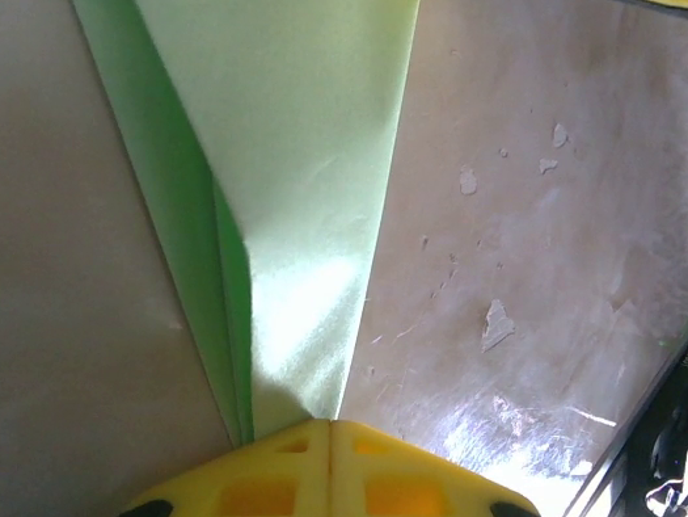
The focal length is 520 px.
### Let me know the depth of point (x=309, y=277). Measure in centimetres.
The camera sees point (x=309, y=277) at a depth of 8.6 cm.

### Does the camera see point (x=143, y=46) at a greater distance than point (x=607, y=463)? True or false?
false

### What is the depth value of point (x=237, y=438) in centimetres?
The picture puts point (x=237, y=438) at a depth of 8.2 cm.

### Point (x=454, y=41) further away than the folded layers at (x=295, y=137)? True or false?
true

